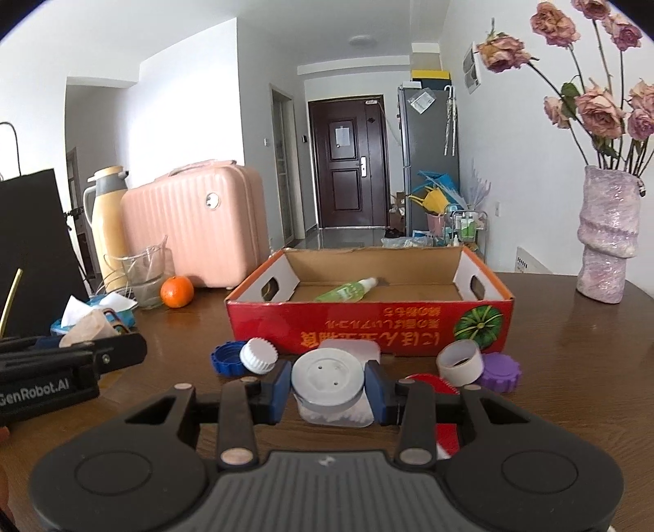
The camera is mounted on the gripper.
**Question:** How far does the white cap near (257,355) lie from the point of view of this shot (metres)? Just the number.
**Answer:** 0.315

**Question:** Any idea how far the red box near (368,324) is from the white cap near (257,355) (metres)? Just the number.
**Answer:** 0.123

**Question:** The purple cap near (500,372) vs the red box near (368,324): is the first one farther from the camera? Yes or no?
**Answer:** No.

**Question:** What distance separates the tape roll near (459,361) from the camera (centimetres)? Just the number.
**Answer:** 27.1

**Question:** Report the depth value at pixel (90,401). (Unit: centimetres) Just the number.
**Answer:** 27.2

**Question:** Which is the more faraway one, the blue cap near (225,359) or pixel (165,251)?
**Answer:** pixel (165,251)

